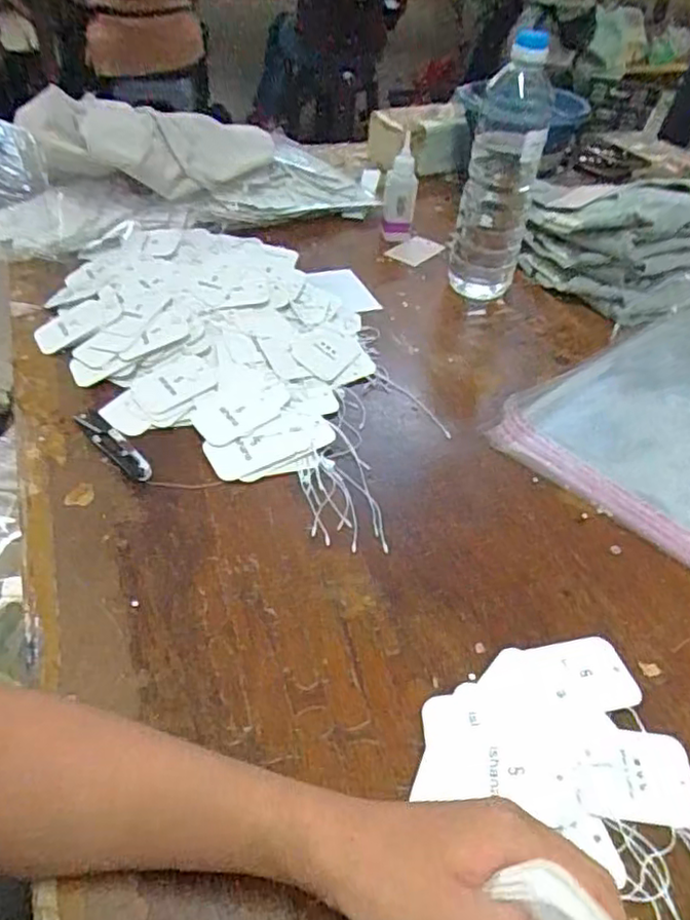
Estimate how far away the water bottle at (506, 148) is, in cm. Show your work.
Edges: (535, 28), (470, 300)
Actual size ≈ 31.3 cm
Apparent size = sqrt((535 - 470)^2 + (300 - 28)^2) = 280 px
Focal length ≈ 670 px
Depth = focal length * actual size / apparent size = 670 * 31.3 / 280 = 74.9 cm
